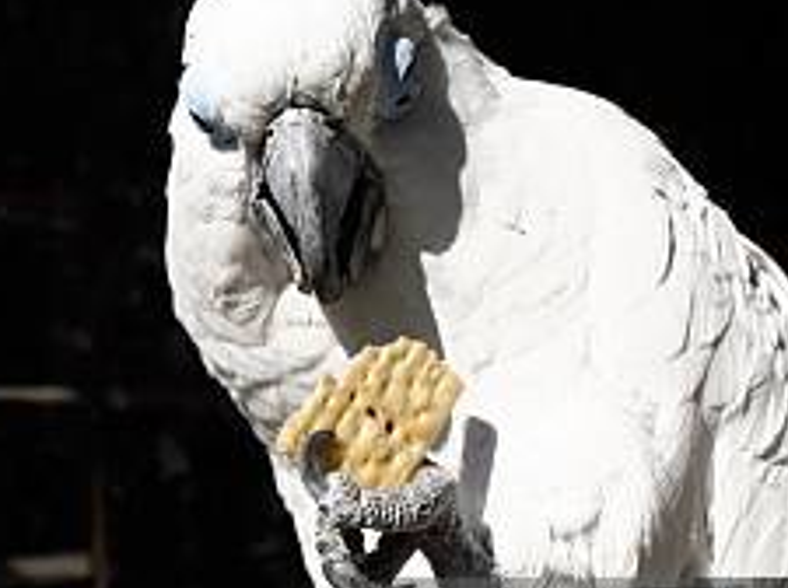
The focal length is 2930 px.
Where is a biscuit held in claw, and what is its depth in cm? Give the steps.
Position in the image: (376, 414)
Edge pixels: (285, 456), (453, 372)
Apparent span = √((453 − 285)² + (456 − 372)²) = 188 px
Actual span ≈ 4.4 cm
Distance = focal length × actual span / apparent span = 2930 × 4.4 / 188 = 68.6 cm
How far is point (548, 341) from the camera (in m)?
0.742
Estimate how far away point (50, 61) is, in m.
0.951
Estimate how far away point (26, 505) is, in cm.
95.6
